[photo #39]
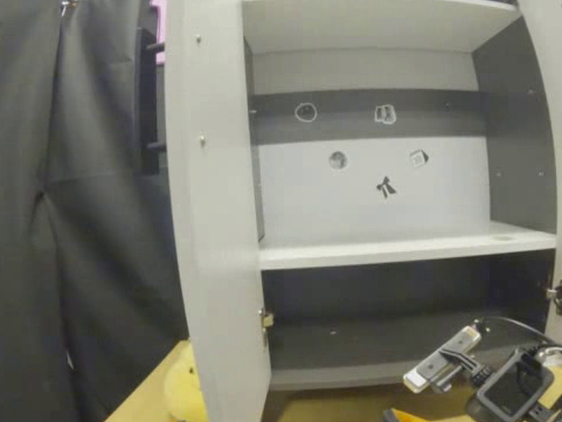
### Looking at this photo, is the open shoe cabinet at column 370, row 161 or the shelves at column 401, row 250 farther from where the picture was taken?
The open shoe cabinet.

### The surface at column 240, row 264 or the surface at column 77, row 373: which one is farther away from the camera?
The surface at column 77, row 373.

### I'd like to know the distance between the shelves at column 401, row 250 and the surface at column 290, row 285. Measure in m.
Around 0.356 meters.

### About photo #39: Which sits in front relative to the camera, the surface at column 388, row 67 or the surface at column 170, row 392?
The surface at column 170, row 392.

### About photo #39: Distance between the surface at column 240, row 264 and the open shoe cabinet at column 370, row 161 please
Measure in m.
Around 0.494 meters.

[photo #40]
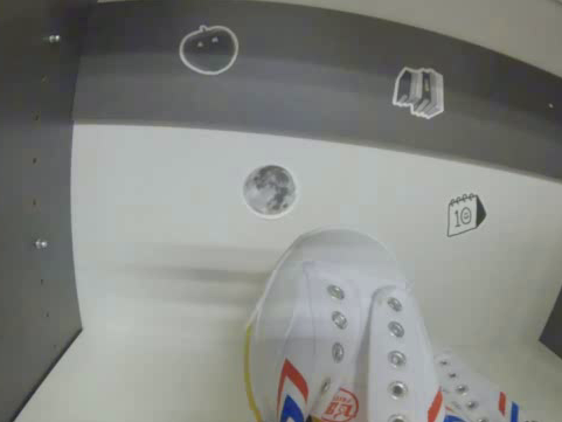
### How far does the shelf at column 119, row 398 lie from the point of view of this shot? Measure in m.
Around 0.250 meters.

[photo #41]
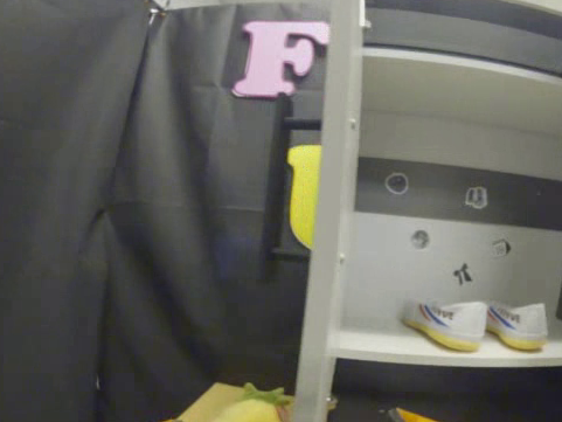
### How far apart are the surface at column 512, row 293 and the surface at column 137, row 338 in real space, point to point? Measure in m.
Around 1.142 meters.

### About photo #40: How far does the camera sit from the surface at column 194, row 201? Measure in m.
Around 0.309 meters.

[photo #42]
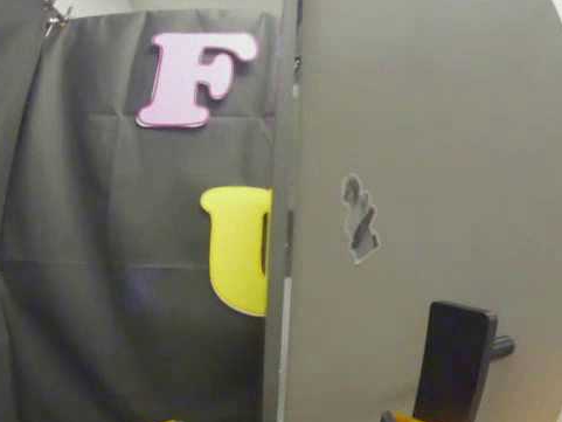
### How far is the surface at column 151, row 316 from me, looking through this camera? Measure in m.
Around 0.887 meters.

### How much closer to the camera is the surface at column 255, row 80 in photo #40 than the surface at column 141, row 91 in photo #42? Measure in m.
0.710 meters.

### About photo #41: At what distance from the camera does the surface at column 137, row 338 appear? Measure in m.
Around 1.133 meters.

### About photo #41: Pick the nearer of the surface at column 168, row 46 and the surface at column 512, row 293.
The surface at column 512, row 293.

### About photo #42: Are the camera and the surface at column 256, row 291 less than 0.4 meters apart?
No.

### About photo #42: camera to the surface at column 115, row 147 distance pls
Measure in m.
Around 0.953 meters.

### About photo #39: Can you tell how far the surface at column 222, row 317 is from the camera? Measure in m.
Around 0.310 meters.

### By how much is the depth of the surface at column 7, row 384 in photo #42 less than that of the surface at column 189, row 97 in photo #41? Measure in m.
0.531 meters.

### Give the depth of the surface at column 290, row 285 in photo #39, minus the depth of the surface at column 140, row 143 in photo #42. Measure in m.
-0.153 meters.

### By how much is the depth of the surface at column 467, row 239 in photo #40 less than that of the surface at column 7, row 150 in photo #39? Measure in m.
0.526 meters.

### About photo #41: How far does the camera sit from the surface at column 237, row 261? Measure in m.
Around 1.115 meters.

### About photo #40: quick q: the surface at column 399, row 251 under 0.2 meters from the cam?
No.

